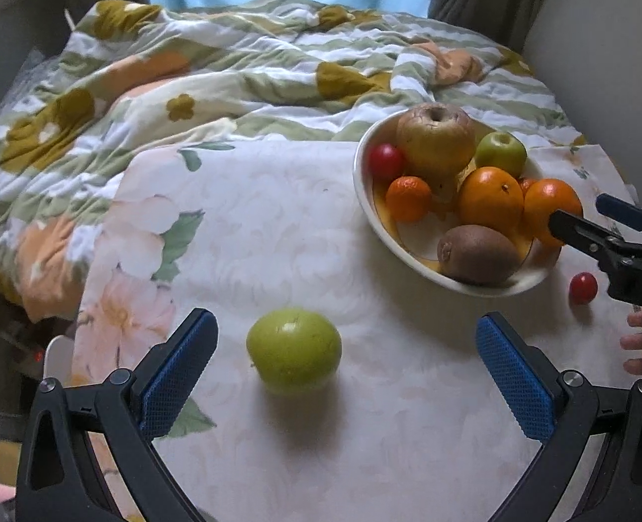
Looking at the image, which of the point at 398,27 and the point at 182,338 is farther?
the point at 398,27

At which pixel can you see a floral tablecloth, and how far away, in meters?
[271,229], 0.241 meters

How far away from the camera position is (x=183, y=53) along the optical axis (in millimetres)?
582

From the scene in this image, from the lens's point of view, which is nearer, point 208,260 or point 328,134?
point 208,260

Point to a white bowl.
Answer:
[365,198]

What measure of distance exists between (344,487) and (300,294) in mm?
142

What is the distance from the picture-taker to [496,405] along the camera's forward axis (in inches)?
7.16

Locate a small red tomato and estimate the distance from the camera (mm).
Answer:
(582,286), 200 mm

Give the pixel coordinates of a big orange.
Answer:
(552, 208)

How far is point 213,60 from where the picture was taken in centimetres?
62.8

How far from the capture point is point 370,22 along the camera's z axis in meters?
0.755

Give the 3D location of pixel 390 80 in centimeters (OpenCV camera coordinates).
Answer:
(15.5, -41.4, 60.8)

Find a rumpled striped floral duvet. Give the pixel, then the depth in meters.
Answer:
(230, 79), 0.550 meters

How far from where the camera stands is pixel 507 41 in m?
0.927

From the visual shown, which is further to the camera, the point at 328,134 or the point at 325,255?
the point at 328,134

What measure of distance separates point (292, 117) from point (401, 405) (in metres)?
0.553

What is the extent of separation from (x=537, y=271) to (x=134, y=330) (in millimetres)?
312

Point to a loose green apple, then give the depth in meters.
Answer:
(294, 348), 0.156 meters

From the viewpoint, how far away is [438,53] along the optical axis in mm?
657

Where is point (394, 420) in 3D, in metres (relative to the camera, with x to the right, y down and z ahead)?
(0.046, 0.108, 0.182)

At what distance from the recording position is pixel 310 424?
181 mm

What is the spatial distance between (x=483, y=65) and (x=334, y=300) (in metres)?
0.898

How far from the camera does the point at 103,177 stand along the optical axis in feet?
1.614
